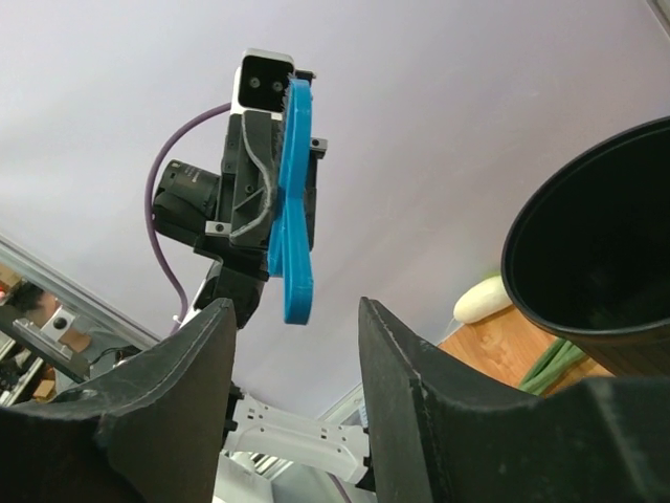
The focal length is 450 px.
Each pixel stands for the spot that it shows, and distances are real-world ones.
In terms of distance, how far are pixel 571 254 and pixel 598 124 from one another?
399mm

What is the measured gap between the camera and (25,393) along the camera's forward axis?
11.192 ft

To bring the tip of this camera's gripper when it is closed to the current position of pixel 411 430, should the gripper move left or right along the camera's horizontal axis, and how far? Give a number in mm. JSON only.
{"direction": "right", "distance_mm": 31}

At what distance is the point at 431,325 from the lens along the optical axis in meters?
0.949

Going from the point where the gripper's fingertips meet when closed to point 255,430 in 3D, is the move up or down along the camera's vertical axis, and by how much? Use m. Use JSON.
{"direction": "down", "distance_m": 0.220}

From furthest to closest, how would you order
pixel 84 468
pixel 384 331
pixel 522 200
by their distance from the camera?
pixel 522 200
pixel 384 331
pixel 84 468

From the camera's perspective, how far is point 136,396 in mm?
67

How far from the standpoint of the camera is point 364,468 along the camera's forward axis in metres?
0.615

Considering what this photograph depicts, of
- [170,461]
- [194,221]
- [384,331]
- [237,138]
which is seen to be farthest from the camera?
[194,221]

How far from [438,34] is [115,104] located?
0.518m

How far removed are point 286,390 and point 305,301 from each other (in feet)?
2.890

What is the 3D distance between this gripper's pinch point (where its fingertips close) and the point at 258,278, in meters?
0.280

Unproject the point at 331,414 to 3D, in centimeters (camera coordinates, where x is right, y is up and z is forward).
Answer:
(-1.0, -35.9, 99.5)

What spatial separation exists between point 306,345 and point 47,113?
62.7cm

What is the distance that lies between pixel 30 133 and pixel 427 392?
812 millimetres

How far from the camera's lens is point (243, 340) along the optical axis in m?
0.907

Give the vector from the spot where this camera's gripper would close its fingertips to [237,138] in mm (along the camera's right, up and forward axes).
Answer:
(-57, 103, 190)

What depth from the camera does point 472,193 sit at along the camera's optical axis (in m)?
0.834

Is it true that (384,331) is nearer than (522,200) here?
Yes

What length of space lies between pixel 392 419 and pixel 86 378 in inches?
30.73

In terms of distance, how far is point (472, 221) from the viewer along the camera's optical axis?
2.811 feet

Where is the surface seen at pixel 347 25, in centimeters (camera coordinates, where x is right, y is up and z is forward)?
(1.8, 34.7, 68.9)

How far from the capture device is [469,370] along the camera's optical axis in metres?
0.084

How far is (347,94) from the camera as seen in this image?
0.733 m

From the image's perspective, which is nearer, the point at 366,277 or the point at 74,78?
the point at 74,78

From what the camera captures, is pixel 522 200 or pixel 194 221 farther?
pixel 522 200

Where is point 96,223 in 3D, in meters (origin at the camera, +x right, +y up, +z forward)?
(-0.417, 0.049, 0.754)
